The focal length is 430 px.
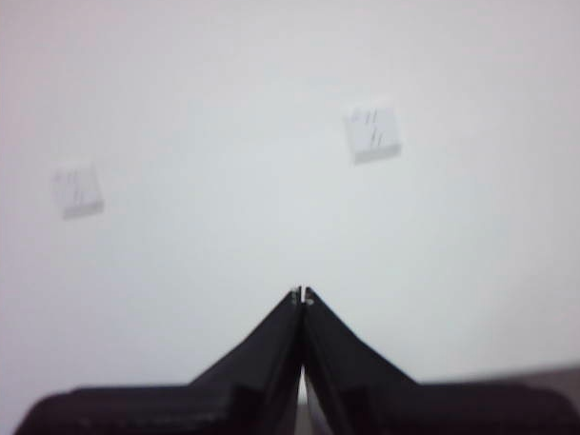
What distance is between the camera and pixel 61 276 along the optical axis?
0.860 metres

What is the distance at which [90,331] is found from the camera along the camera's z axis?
864 mm

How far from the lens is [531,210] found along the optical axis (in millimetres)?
761

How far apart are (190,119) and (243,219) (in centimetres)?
20.9

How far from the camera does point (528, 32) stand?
0.736m

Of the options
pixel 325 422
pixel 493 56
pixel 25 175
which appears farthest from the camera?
pixel 25 175

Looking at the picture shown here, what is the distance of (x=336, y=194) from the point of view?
792 mm

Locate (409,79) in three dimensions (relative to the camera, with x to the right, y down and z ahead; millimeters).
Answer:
(210, -244, 760)

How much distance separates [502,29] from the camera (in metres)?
0.740

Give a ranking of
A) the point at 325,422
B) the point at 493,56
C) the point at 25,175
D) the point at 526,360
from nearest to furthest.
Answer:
the point at 325,422 → the point at 493,56 → the point at 526,360 → the point at 25,175

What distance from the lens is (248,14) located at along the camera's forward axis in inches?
30.69

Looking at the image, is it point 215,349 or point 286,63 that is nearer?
point 286,63

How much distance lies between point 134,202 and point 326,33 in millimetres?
472

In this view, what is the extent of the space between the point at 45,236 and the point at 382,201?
0.651 metres

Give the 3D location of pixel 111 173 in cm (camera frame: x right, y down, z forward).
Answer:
(-33.8, -8.4, 83.4)

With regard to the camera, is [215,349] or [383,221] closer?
[383,221]

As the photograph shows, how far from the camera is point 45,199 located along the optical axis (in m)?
0.853

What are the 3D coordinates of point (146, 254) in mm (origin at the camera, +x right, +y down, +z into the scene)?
(-276, 71, 840)

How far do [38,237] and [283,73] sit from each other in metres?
0.568

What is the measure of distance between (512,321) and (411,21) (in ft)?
1.864

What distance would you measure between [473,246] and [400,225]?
0.447ft

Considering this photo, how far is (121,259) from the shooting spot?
846mm
